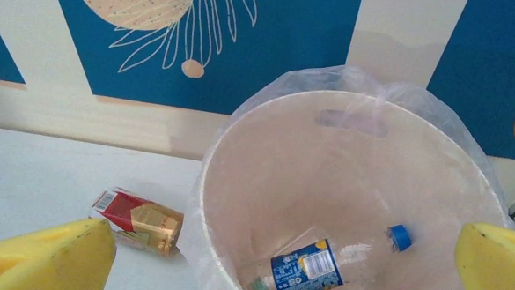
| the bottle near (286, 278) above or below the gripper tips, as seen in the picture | below |
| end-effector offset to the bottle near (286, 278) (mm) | right 4, down 289, forward 210 |
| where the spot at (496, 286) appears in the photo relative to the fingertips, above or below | below |
